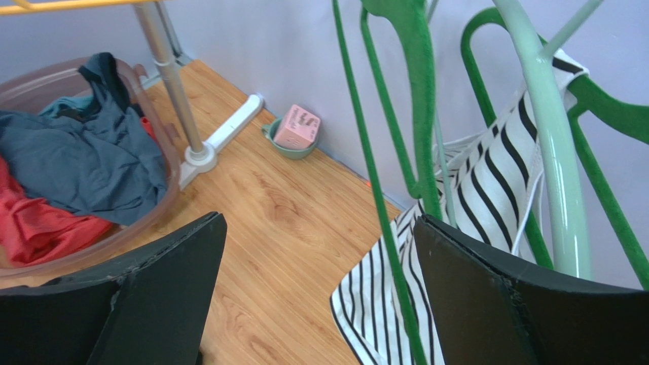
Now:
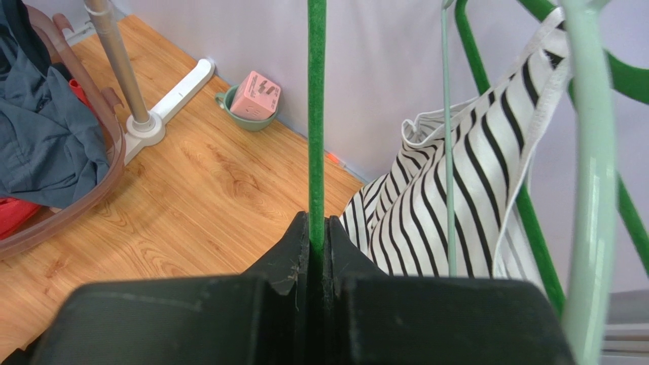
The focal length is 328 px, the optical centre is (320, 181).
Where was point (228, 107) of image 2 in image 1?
[272, 138]
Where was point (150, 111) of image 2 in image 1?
[205, 142]
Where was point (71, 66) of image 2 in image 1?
[144, 106]
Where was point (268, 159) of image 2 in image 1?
[308, 186]
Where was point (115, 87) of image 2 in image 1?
[175, 123]
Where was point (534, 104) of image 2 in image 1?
[534, 138]
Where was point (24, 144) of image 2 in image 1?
[105, 171]
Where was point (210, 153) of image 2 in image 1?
[255, 180]
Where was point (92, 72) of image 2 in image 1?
[161, 109]
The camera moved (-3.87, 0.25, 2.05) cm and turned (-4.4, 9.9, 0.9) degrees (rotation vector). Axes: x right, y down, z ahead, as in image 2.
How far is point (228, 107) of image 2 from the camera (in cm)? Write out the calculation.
Match in image 1: (272, 138)
Lens distortion: small
Corrected for the turn = (272, 138) rotated by (4.4, -9.9, -0.9) degrees = (210, 111)
Shift in x = 210 - 228 = -18 px
Pixels from centre = 210 - 320 = -110 px
Depth = (focal length · move right - pixels from centre · move ahead) / shift = (328 · (-3.87) - (-110) · 2.05) / (-18) = (-1269.36 - (-225.5)) / (-18) = -1043.86 / (-18) = 58.0 cm
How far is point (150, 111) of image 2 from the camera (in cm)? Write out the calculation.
Match in image 1: (205, 142)
Lens distortion: small
Corrected for the turn = (205, 142) rotated by (4.4, -9.9, -0.9) degrees = (134, 114)
Shift in x = 134 - 150 = -16 px
Pixels from centre = 134 - 320 = -186 px
Depth = (focal length · move right - pixels from centre · move ahead) / shift = (328 · (-3.87) - (-186) · 2.05) / (-16) = (-1269.36 - (-381.3)) / (-16) = -888.06 / (-16) = 55.5 cm
